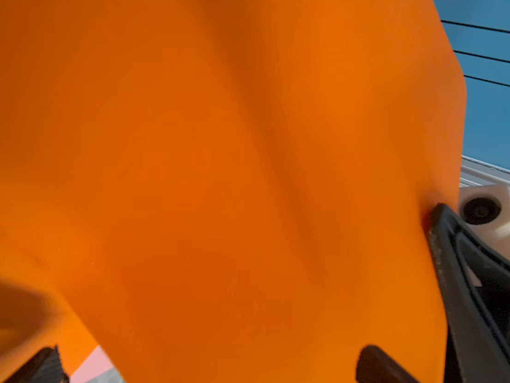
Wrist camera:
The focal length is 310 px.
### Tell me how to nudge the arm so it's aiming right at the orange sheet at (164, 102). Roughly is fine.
Shift it 0.01 meters to the left and 0.07 meters up.

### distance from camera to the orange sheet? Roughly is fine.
0.09 meters.

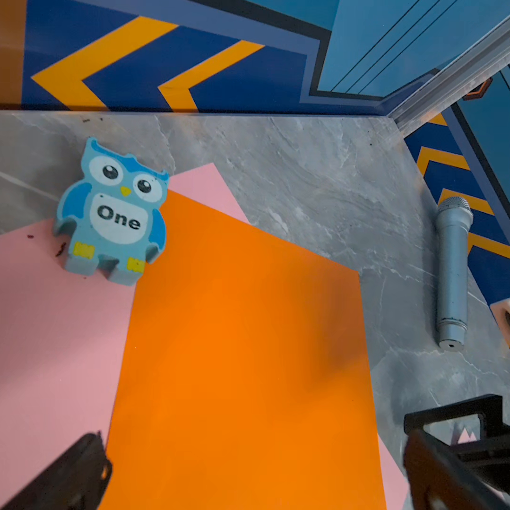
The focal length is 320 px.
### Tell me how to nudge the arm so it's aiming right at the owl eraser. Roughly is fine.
Shift it 0.08 meters to the left and 0.04 meters up.

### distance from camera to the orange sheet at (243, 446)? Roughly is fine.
0.19 meters.

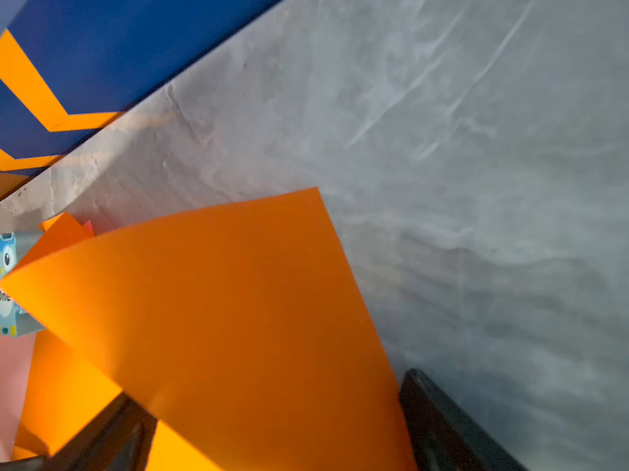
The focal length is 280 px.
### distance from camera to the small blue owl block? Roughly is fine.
0.21 meters.

